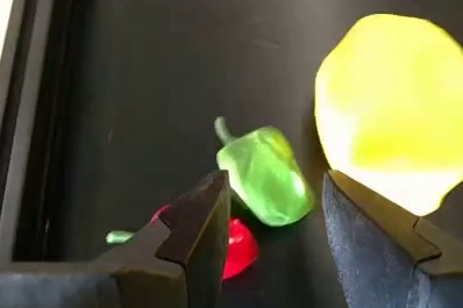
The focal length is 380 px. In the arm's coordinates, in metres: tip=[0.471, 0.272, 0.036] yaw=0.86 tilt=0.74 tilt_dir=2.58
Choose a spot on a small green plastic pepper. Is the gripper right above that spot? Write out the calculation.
Small green plastic pepper: pixel (265, 176)
Spot straight below the gripper: (284, 201)
Offset right in the image ≈ -0.006 m
Offset up in the image ≈ 0.008 m
Image right, in the arm's axes = (cos(yaw), sin(yaw)) = (cos(0.86), sin(0.86)) = (0.652, 0.758)
Image up, in the arm's axes = (-sin(yaw), cos(yaw)) = (-0.758, 0.652)
Move = offset right × image right + offset up × image up = -0.006 × (0.652, 0.758) + 0.008 × (-0.758, 0.652) = (-0.010, 0.001) m
Goal = tip + move = (0.471, 0.272) + (-0.010, 0.001) = (0.461, 0.273) m
Distance to move = √((-0.010)² + 0.001²) = 0.010 m
Lined up (within 0.02 m)? 0.010 < 0.02, so yes
